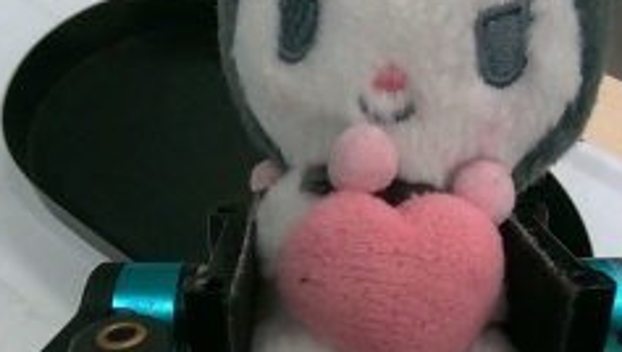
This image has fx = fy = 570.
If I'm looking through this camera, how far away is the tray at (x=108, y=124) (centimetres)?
approx. 31.1 centimetres

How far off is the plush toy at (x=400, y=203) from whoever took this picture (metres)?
approx. 0.079 metres

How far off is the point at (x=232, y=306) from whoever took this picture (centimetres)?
approx. 7.2 centimetres

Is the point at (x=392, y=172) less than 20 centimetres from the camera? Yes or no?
yes

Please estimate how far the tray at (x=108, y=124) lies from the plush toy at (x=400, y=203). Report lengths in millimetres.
approx. 264 millimetres

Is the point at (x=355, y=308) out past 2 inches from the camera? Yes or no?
yes

